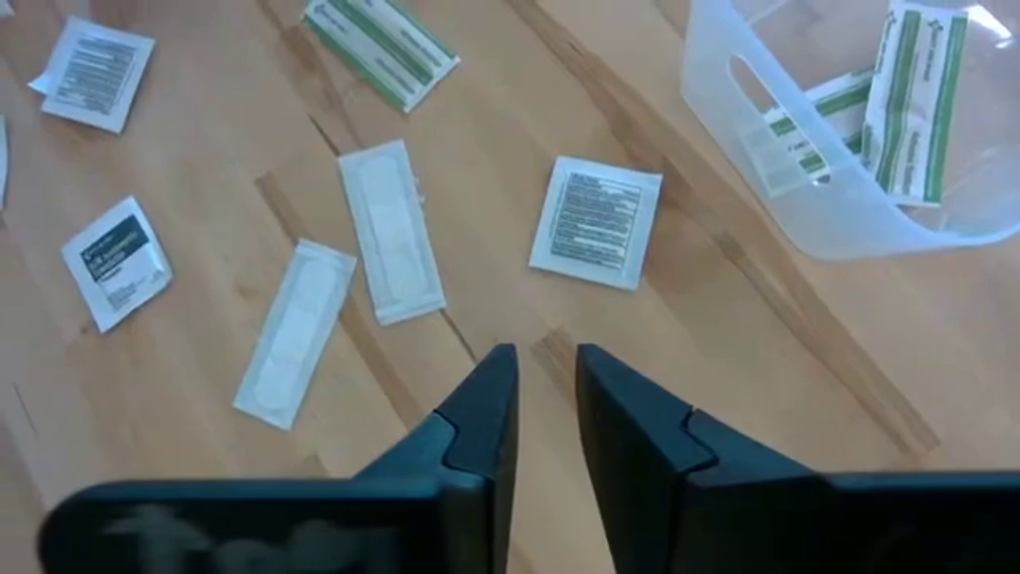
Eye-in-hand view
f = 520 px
1. Scanning the image left to right, which of the white strip near <321, 270> or the green-and-white strip near <909, 121> would the arm reach last?
the green-and-white strip
2. To move the green-and-white strip near <909, 121> farther from the middle of the picture, which way would it have to go, left or right?
right
